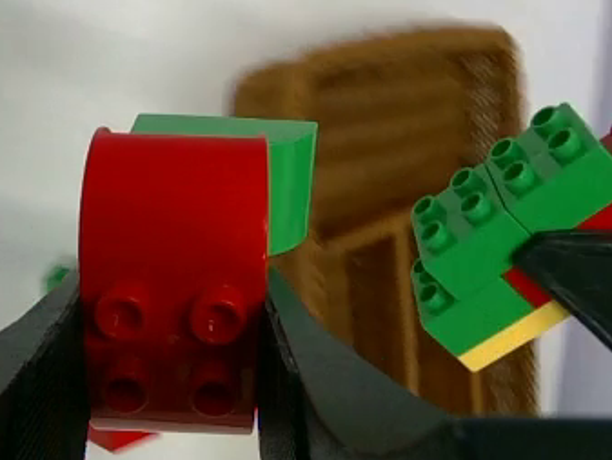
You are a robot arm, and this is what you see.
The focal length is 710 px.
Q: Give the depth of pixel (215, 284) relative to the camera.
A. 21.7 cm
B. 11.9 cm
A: B.
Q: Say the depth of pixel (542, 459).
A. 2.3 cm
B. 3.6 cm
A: B.
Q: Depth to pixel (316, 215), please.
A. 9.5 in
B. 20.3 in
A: B.
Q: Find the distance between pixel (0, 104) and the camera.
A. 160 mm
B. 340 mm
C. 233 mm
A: B.
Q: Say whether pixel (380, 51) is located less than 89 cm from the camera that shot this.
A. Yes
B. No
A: A.
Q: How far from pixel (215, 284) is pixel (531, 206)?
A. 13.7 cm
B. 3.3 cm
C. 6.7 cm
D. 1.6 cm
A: A.
